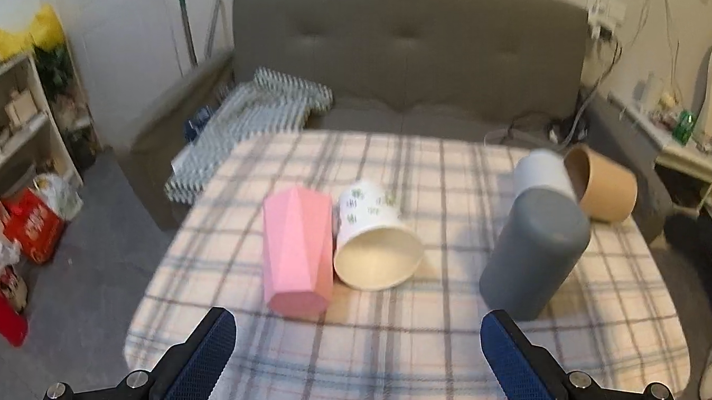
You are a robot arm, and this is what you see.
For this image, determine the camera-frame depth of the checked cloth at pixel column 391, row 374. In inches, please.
The depth is 8.8 in.
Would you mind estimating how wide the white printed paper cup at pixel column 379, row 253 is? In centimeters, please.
Around 6.5 cm across.
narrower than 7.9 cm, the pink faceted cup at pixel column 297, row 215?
Yep.
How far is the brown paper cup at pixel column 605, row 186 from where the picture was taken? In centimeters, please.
It's about 29.3 cm away.
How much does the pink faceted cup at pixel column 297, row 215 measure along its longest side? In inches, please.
Probably 4.3 in.
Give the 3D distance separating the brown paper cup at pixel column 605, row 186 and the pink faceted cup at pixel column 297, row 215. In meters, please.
Somewhere around 0.339 m.
